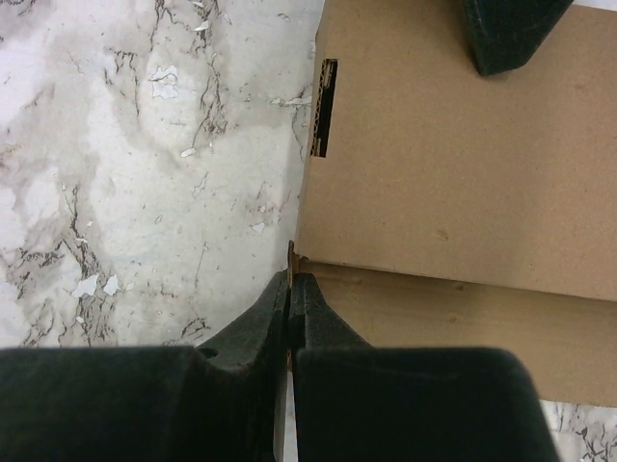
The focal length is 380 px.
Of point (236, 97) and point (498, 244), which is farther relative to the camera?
point (236, 97)

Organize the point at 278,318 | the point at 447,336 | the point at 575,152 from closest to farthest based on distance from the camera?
the point at 278,318 < the point at 575,152 < the point at 447,336

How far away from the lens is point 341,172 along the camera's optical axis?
0.11m

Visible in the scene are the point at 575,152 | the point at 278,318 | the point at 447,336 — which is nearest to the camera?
the point at 278,318

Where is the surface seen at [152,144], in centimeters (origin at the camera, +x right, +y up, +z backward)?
(-6.8, 3.8, -16.4)

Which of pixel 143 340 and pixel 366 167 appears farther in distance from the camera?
pixel 143 340

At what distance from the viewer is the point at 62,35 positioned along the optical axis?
0.16m

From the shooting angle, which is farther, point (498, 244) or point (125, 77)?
point (125, 77)

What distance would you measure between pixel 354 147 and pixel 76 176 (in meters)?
0.12

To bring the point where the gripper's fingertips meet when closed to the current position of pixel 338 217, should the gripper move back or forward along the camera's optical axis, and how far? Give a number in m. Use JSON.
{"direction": "back", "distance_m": 0.036}

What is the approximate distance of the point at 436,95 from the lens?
114 mm

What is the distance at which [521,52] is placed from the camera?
106 mm

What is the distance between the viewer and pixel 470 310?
0.16 metres

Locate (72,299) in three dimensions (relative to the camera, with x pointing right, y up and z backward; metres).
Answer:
(-0.104, -0.029, -0.164)

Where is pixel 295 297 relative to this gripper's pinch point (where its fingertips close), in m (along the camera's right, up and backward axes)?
(0.002, -0.001, 0.036)

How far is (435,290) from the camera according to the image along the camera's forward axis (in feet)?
0.52

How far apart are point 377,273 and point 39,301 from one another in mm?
147

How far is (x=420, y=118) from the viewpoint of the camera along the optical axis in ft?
0.38

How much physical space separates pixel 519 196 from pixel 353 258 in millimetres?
55

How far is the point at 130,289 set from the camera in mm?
165

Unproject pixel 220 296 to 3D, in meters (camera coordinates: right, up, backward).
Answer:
(-0.040, -0.028, -0.167)

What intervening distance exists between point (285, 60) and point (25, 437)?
0.16 m

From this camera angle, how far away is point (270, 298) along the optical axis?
11.2cm

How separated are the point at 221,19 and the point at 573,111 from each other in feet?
0.46

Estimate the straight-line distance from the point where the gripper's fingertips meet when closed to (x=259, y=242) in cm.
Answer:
2.8

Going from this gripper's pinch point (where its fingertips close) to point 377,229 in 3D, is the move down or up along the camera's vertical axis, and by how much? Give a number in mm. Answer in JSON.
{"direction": "up", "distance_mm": 19}

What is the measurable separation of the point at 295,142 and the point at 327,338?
0.10 m
